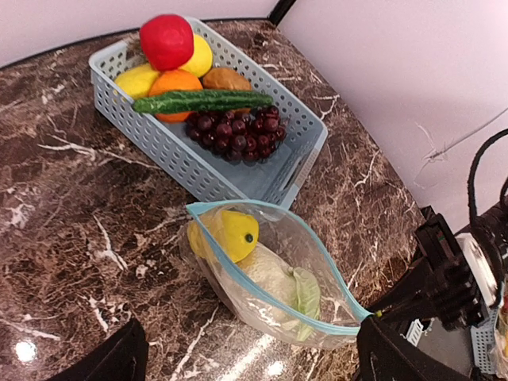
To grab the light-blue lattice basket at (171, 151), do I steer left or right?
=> left
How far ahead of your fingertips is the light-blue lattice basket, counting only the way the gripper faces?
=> 22.5 cm
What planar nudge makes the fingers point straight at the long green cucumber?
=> left by 5.7 cm; up by 6.0 cm
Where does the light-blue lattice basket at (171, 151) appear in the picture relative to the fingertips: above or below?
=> above
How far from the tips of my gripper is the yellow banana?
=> 12.4 cm
